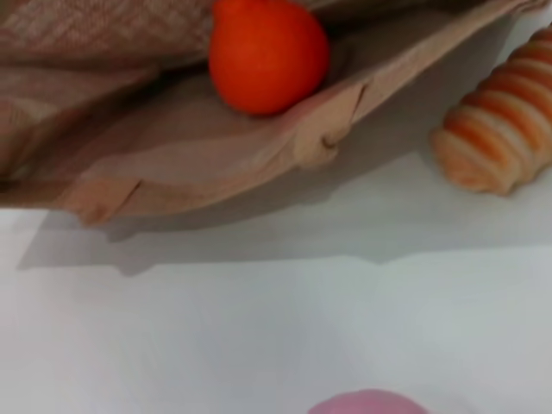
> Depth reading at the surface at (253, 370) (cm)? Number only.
25.1
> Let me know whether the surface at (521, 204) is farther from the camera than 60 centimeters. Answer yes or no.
no
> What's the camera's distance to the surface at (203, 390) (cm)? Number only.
25.2
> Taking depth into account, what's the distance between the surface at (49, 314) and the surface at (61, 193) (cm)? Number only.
7.4
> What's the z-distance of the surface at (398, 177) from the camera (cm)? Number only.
30.6
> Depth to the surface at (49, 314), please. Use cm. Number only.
32.1
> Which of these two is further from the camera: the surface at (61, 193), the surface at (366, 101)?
surface at (61, 193)
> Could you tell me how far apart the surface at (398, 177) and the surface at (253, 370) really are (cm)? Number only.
13.7
